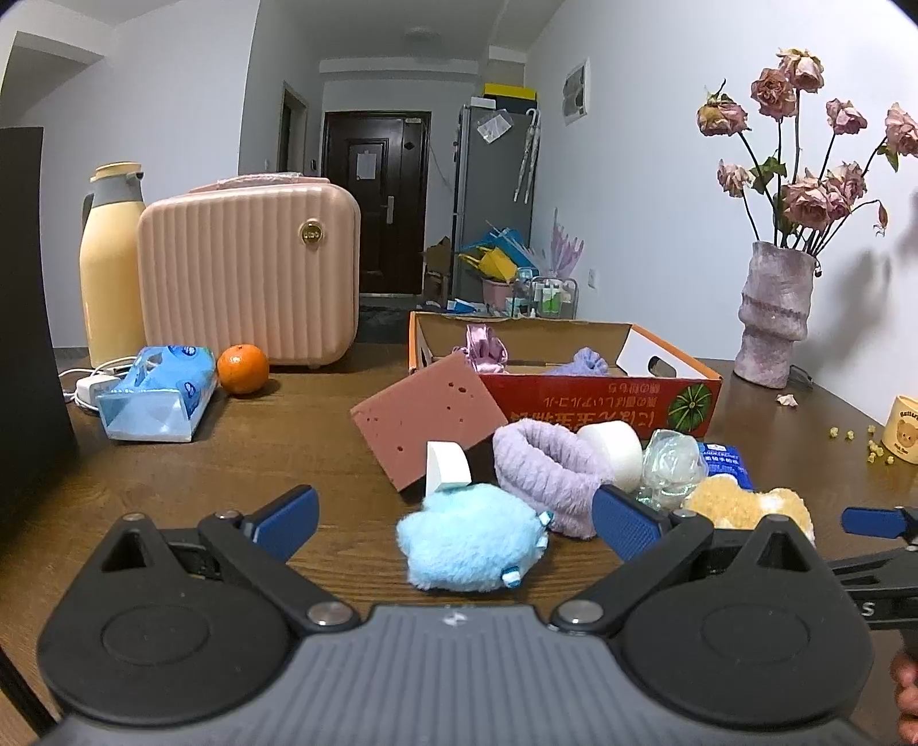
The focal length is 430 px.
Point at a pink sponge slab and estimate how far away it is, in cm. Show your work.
Position in the image: (441, 402)
Edge pixels: (372, 451), (483, 384)
Apparent size = sqrt((483 - 372)**2 + (451 - 384)**2) = 130 px
Real size ~ 10.0 cm
Distance from the camera = focal length * real size / apparent size = 430 * 10.0 / 130 = 33.1 cm
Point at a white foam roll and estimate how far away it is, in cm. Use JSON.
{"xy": [613, 441], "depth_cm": 30.2}
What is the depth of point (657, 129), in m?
1.244
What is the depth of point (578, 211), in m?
2.093
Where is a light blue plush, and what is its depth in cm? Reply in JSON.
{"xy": [476, 532], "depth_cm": 23.4}
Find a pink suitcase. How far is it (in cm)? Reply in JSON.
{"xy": [256, 260], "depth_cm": 46.9}
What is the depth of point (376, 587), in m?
0.231
